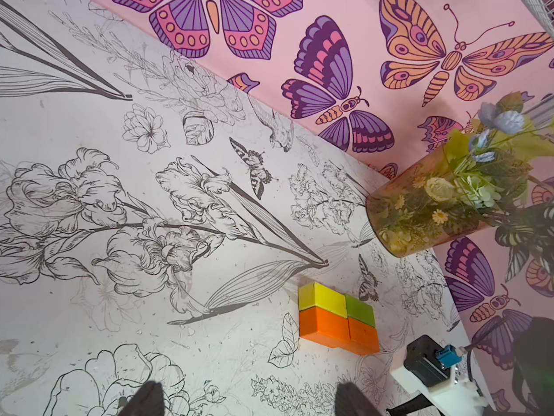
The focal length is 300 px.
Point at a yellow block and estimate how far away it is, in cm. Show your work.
Position in the image: (314, 295)
Opposite edges: (298, 295), (345, 302)
Size in pixels = √((345 - 298)² + (302 - 295)²) = 48 px
Actual size ≈ 6.4 cm
Depth = focal length × actual size / size in pixels = 300 × 6.4 / 48 = 40.0 cm
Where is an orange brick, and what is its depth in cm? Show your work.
Position in the image: (323, 327)
Opposite edges: (299, 318), (349, 335)
Size in pixels = √((349 - 299)² + (335 - 318)²) = 53 px
Actual size ≈ 6.6 cm
Depth = focal length × actual size / size in pixels = 300 × 6.6 / 53 = 37.4 cm
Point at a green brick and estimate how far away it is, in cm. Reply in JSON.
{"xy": [358, 310], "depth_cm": 40.9}
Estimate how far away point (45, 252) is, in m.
0.23
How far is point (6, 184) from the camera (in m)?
0.23
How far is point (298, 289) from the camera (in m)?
0.39
